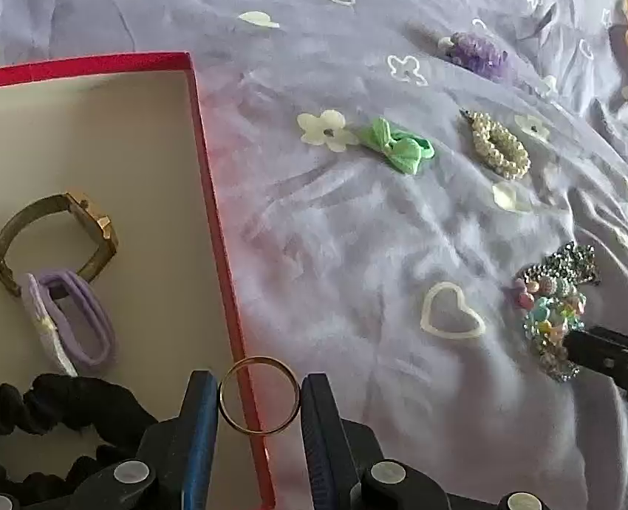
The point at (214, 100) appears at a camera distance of 0.302 meters.
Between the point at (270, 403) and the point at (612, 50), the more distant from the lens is the point at (612, 50).
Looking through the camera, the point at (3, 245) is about 0.188 meters away.
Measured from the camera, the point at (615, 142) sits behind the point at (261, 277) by 0.392 meters.
